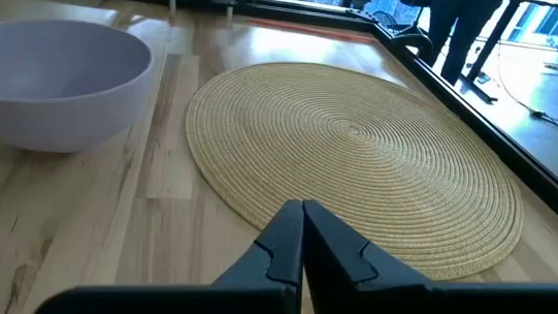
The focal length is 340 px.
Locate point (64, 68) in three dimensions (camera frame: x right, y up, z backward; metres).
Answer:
(-0.195, 0.080, -0.297)

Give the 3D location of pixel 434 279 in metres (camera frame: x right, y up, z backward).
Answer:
(0.112, -0.088, -0.242)

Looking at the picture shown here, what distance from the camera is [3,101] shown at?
191 millimetres

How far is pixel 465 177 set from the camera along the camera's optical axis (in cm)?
35.6

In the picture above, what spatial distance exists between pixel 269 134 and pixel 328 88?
15.5 centimetres

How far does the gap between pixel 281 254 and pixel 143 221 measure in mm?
194

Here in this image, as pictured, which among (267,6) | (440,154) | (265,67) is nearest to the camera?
(440,154)

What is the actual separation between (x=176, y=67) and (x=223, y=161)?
0.194 m

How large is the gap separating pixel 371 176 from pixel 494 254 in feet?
0.386

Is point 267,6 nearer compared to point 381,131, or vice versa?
point 381,131

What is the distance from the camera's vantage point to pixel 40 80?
0.290 meters

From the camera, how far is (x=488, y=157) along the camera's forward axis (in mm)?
395

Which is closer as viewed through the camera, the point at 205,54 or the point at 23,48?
the point at 23,48

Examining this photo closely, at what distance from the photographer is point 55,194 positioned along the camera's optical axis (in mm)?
238

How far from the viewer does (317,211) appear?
0.095 meters

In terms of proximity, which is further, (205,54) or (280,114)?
(205,54)

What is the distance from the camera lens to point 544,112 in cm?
272.2

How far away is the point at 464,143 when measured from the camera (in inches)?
16.26

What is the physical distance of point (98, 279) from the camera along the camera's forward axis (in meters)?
0.197

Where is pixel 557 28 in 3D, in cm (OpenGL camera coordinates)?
(333.0, 153.7, -403.4)

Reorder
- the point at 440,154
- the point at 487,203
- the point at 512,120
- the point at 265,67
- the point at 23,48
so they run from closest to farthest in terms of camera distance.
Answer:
the point at 23,48 → the point at 487,203 → the point at 440,154 → the point at 265,67 → the point at 512,120

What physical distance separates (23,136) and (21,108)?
28 mm

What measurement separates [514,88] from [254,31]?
3.277 meters
